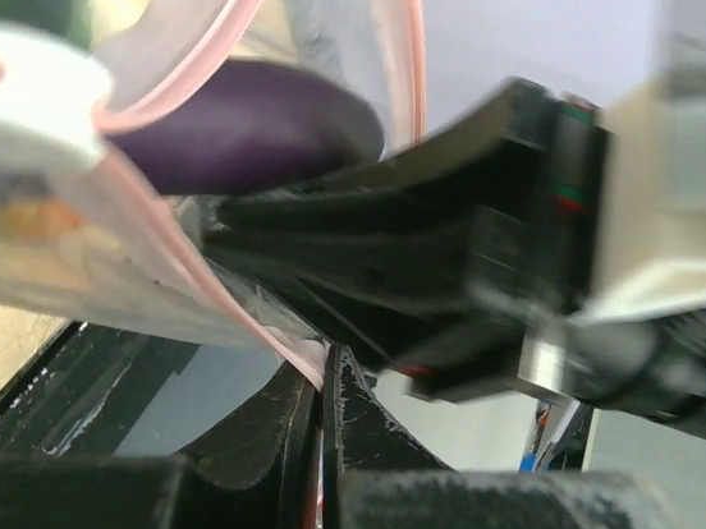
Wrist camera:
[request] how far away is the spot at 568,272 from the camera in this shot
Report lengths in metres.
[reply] Approximately 0.145 metres.
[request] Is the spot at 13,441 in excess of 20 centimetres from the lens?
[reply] Yep.
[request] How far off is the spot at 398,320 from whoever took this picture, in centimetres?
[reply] Approximately 18.3 centimetres.
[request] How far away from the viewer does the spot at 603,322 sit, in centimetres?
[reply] Approximately 15.3 centimetres.
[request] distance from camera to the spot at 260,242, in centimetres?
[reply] Approximately 17.4 centimetres.
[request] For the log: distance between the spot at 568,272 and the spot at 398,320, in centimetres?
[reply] Approximately 5.9 centimetres.
